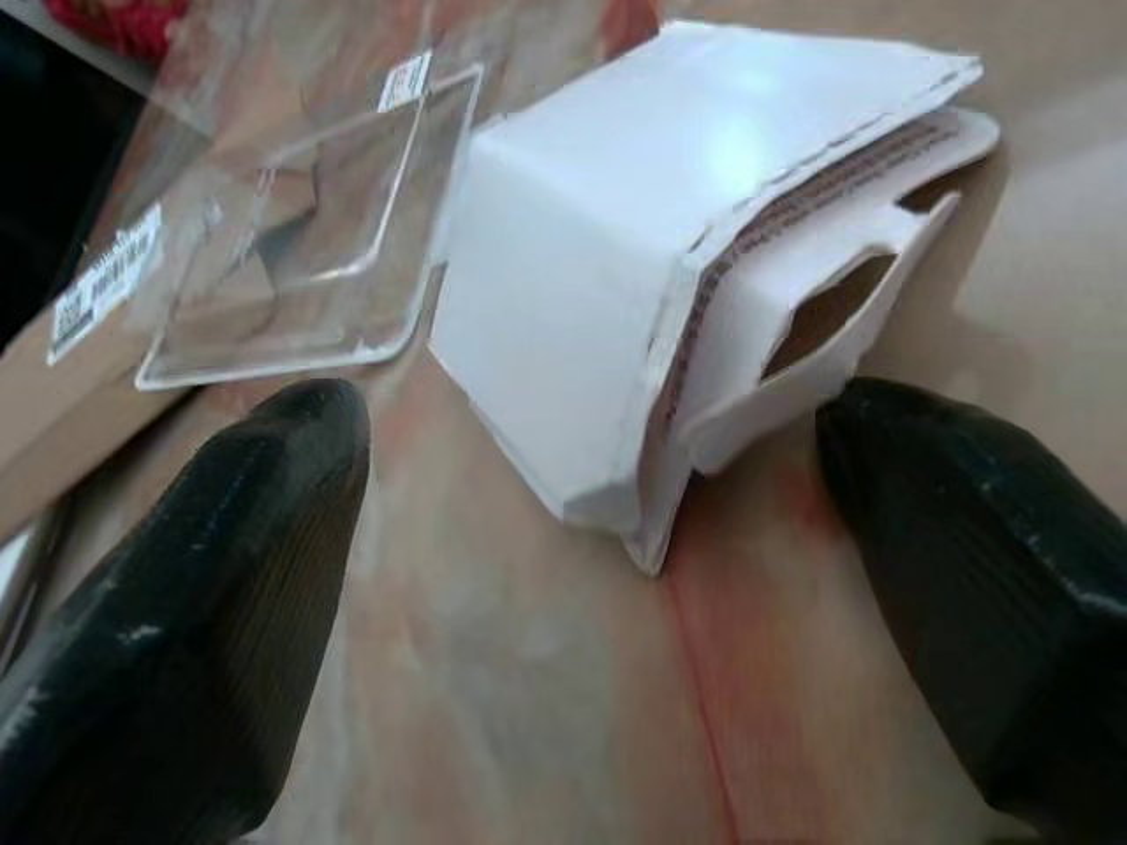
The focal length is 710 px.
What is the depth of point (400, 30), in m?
0.300
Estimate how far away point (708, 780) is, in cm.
10.2
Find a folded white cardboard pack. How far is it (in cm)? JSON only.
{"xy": [707, 247], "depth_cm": 9.2}
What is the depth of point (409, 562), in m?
0.170
